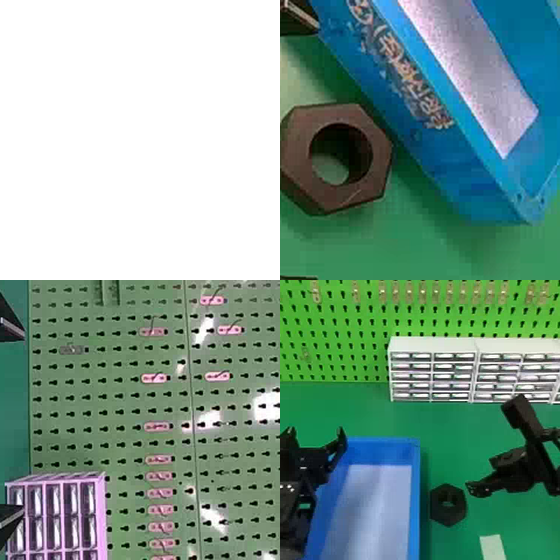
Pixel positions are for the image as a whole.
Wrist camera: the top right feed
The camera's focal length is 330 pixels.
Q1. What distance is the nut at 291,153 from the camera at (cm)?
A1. 25.9 cm

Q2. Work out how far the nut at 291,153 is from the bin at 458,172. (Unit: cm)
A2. 15.2 cm

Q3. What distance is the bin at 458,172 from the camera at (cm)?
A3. 33.3 cm

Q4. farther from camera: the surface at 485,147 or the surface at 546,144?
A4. the surface at 546,144

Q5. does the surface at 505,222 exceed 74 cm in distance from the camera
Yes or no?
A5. no

